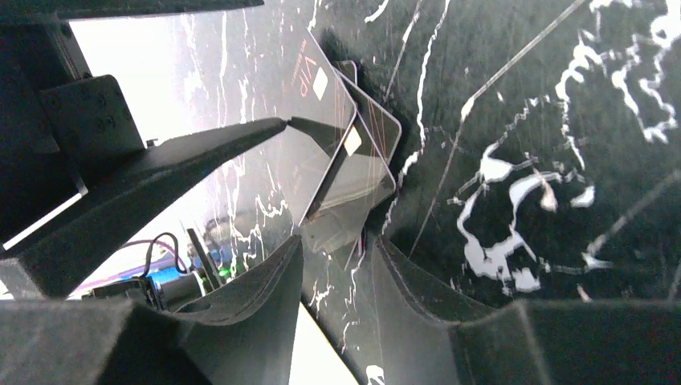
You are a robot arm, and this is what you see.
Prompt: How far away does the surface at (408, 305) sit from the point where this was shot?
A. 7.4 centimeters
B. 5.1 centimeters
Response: A

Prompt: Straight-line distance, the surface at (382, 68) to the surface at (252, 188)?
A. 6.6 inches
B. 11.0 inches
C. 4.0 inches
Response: A

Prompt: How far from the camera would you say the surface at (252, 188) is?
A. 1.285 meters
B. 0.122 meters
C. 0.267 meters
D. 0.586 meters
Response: C

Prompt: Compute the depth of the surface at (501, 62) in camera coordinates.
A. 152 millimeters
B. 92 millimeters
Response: B

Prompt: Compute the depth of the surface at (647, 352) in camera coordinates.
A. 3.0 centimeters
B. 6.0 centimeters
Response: A

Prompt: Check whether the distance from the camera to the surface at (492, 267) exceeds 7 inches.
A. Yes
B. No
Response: B

